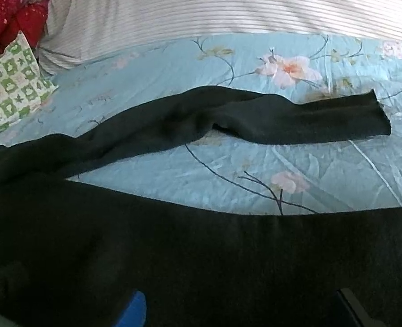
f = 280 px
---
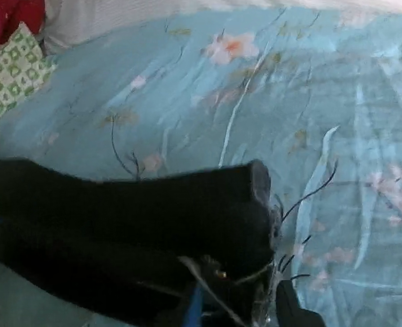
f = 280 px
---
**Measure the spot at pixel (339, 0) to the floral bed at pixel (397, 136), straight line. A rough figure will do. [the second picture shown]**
390 millimetres

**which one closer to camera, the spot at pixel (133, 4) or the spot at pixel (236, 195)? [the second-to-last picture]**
the spot at pixel (236, 195)

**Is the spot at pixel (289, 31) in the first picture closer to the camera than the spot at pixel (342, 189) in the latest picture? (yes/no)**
no

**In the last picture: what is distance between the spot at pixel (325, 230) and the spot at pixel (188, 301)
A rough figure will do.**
103 millimetres

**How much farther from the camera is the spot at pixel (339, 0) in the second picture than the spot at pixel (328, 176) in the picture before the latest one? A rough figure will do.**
223 millimetres

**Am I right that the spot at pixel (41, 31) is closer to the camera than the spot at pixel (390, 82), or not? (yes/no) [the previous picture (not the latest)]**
no

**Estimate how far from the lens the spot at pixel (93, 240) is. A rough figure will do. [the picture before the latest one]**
186 millimetres

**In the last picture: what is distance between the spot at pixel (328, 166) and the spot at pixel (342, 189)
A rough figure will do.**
26 millimetres

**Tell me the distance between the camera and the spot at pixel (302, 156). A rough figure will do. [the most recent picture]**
214 millimetres

